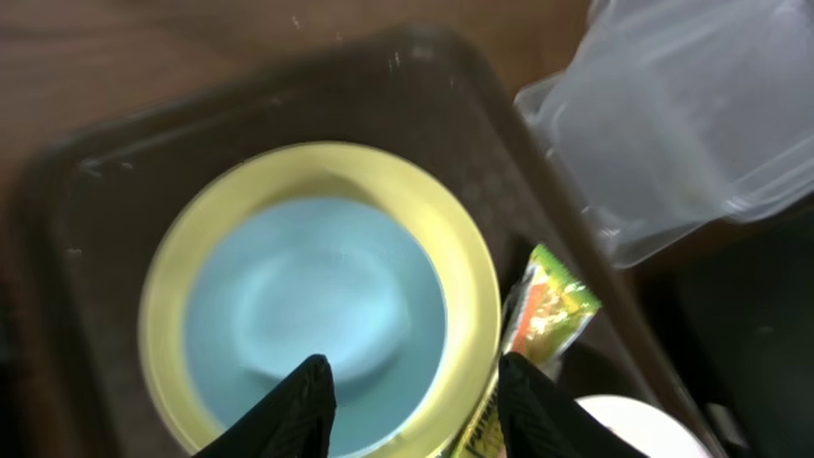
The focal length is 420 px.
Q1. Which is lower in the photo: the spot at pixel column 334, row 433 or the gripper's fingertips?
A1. The spot at pixel column 334, row 433 is lower in the photo.

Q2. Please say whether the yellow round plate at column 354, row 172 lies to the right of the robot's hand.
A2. no

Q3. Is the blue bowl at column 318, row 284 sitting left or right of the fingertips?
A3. Confirmed: left.

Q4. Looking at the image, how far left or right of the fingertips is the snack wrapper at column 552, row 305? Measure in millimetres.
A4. 84 millimetres to the right, more or less.

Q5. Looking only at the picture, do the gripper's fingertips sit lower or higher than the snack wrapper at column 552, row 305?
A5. The gripper's fingertips are lower in the picture.

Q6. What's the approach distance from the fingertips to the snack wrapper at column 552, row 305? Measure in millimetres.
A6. About 127 millimetres along the axis.

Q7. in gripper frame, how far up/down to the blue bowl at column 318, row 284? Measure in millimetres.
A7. Shift 60 millimetres down.

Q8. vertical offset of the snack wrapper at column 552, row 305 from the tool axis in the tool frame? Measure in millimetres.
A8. Move the gripper 75 millimetres down.

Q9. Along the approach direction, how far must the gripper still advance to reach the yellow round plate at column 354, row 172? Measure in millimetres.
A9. I'd say 166 millimetres.

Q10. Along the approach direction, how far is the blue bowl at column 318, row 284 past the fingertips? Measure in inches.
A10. Still 5.0 inches.

